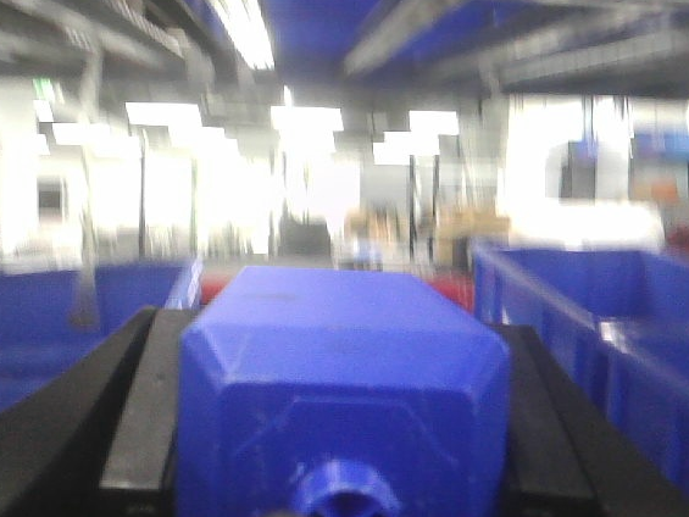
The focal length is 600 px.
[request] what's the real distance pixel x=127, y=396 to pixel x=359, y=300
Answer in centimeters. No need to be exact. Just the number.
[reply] 4
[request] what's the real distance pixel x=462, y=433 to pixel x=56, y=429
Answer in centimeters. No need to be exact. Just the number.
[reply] 5
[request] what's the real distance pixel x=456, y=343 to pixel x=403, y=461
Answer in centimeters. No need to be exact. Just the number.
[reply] 2
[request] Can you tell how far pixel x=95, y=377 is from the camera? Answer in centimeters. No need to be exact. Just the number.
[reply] 9
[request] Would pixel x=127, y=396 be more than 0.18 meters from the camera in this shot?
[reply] no
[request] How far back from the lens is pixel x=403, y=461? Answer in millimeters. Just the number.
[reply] 80
